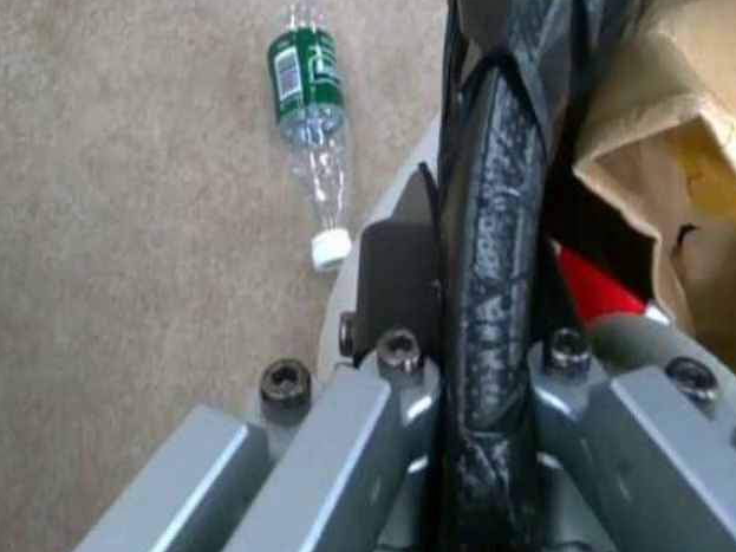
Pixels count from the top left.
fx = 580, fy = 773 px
> For a two-finger grasp, how wide is the green label at pixel [300, 57]? Answer in a sentence.
The green label at pixel [300, 57] is roughly 5.6 cm across.
> How much distance separates the camera from the green label at pixel [300, 57]? Answer in a sentence.
The camera is separated from the green label at pixel [300, 57] by 47.9 cm.
